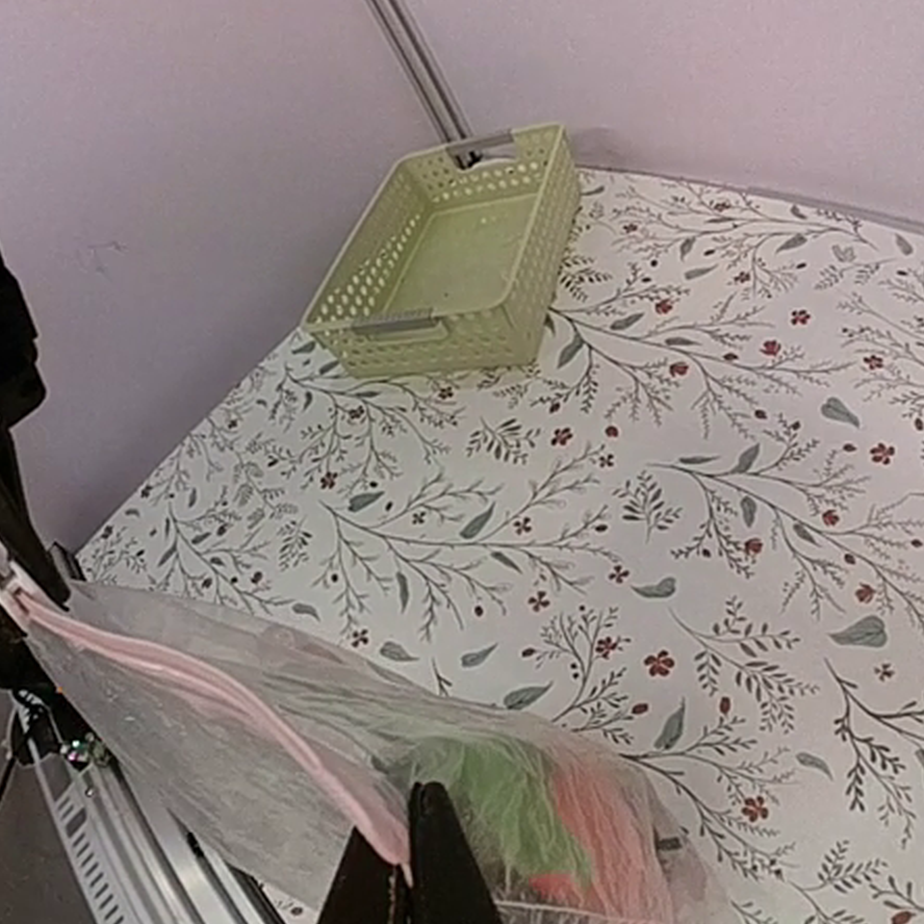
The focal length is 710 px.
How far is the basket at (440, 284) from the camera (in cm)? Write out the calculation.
Real span ≈ 22.6 cm
Edges: (336, 263), (566, 242)
Span in the image = √((566 − 336)² + (263 − 242)²) = 231 px
Distance = focal length × real span / span in the image = 710 × 22.6 / 231 = 69.5 cm
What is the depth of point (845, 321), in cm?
45.8
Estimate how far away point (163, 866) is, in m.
0.436
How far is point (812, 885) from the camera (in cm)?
26.3
